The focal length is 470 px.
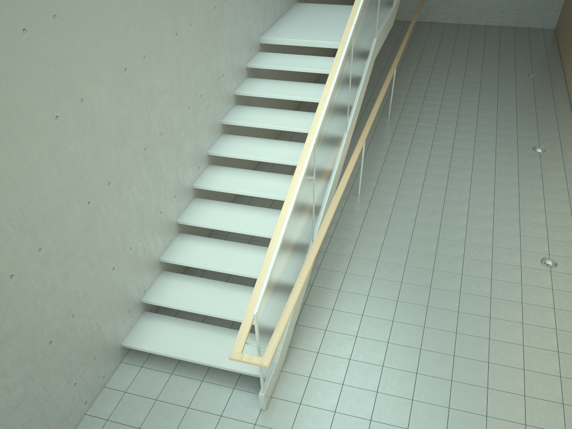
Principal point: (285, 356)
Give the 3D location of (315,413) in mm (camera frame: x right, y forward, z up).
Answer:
(267, 4247, -506)

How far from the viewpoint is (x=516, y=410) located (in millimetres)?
4210

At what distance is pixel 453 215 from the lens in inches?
246

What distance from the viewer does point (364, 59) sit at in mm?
5544

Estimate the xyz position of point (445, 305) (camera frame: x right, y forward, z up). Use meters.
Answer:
(1.72, 5.12, 0.55)

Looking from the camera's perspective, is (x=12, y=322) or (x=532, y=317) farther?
(x=532, y=317)

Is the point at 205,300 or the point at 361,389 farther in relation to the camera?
the point at 205,300

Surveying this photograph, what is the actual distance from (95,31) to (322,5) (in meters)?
5.27

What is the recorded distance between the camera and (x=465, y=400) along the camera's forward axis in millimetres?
4299

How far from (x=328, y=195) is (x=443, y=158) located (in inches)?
126

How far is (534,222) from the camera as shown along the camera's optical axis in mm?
6103

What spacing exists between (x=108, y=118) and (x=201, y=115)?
67.7 inches

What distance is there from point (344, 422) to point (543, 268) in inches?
126

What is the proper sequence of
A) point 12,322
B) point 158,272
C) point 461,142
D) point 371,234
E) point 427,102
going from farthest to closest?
point 427,102 > point 461,142 > point 371,234 > point 158,272 > point 12,322

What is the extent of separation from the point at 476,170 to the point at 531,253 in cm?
202

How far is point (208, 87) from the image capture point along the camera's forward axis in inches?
207

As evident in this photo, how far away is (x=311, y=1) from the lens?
322 inches

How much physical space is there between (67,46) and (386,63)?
8.72m

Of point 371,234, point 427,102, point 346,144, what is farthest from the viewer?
point 427,102

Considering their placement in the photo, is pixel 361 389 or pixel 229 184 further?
pixel 229 184

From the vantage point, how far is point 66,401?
4016 millimetres

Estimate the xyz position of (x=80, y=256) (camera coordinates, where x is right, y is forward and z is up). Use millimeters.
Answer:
(-1650, 3804, 801)

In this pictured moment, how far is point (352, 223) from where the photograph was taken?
20.3 feet
